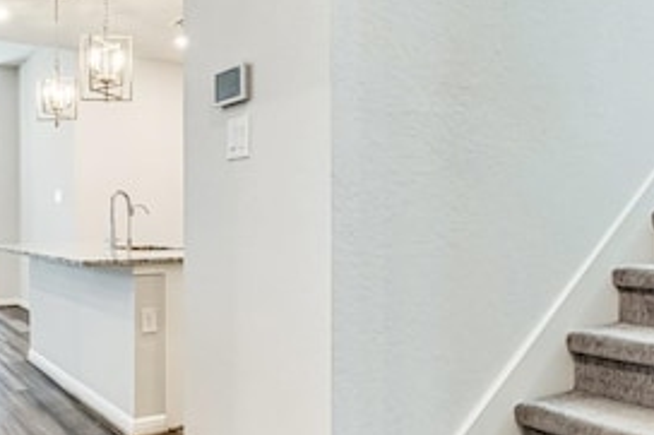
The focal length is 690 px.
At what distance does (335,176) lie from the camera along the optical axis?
64.5 inches

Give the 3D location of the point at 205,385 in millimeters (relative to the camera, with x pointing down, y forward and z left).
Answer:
(530, 2151, 389)

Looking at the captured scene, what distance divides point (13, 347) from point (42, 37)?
104 inches

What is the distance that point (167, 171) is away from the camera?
23.2ft

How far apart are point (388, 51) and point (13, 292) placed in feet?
25.1

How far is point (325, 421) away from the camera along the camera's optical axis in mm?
1662

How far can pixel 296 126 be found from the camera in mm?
1747

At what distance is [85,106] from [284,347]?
5450mm

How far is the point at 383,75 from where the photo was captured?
1723 millimetres

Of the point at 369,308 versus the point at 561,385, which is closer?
the point at 369,308

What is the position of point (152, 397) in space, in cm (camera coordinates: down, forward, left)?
(92, 346, 90)

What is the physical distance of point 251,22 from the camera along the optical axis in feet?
6.32

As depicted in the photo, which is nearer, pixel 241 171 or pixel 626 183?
pixel 241 171

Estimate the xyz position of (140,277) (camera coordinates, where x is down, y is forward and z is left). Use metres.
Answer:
(0.31, 3.44, 0.95)

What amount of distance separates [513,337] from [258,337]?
726 millimetres

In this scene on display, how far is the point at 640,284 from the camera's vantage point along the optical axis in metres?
2.23

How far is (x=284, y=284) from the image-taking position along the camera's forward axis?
1799mm

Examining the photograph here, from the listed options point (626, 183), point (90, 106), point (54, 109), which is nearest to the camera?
point (626, 183)

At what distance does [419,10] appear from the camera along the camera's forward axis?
180 cm

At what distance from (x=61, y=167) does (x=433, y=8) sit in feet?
19.5

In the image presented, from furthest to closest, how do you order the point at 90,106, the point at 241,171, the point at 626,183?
the point at 90,106 → the point at 626,183 → the point at 241,171

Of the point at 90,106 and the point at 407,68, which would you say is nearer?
the point at 407,68

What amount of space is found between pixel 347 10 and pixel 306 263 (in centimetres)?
61
